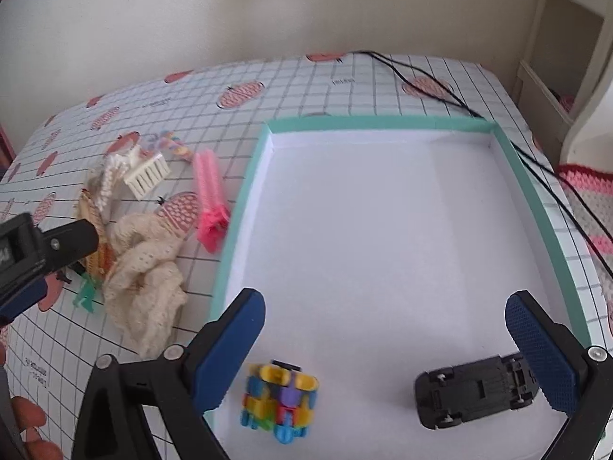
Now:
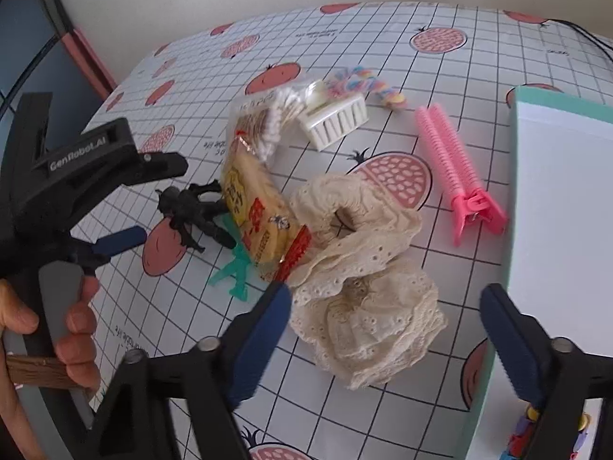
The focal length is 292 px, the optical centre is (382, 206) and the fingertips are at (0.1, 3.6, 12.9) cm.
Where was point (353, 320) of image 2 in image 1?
[133, 303]
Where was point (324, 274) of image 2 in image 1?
[116, 275]
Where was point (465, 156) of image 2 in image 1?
[215, 184]
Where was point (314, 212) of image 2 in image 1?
[119, 239]
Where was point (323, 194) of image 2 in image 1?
[124, 225]
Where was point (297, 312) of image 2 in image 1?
[110, 305]
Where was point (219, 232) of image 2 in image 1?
[77, 266]
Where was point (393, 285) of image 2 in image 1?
[152, 276]
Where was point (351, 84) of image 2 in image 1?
[159, 146]
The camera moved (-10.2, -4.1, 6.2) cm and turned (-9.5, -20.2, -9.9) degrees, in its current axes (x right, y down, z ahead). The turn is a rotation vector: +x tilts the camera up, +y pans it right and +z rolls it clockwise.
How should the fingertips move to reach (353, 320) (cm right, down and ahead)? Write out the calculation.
Match in image 1: (133, 303)
Lens distortion: too large to triangulate
Depth ≈ 13.0 cm
Right of the camera ≈ -1.4 cm
Down from the camera ≈ 5.4 cm
From the fingertips = (right, down, depth) - fingertips = (-1.4, 5.4, 13.0) - (0.1, 3.6, 12.9) = (-1.5, 1.8, 0.1) cm
Between the fingers? maybe
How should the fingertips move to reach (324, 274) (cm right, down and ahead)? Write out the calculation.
Match in image 1: (116, 275)
Lens distortion: large, but it mostly cancels out here
Without the rotation = (116, 275) rotated by (9.5, 20.2, 9.9) degrees = (263, 188)
Parallax in y = 188 - 274 = -86 px
Pixels from centre = 188 - 206 = -18 px
Depth = (focal length · move down - pixels from centre · move ahead) / parallax = (292 · (-4.1) - (-18) · 6.2) / (-86) = (-1197.2 - (-111.6)) / (-86) = -1085.6 / (-86) = 12.6 cm
Right of the camera ≈ -2.6 cm
Down from the camera ≈ 3.1 cm
From the fingertips = (right, down, depth) - fingertips = (-2.6, 3.1, 12.6) - (0.1, 3.6, 12.9) = (-2.7, -0.5, -0.3) cm
Between the fingers? maybe
